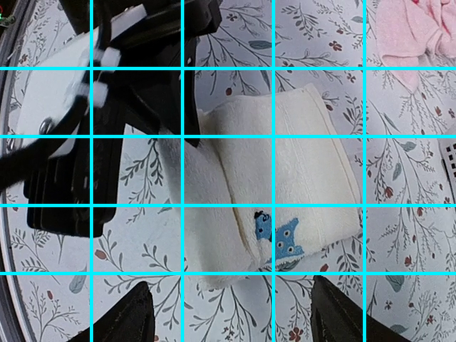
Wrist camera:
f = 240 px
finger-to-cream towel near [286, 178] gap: 11.4 cm
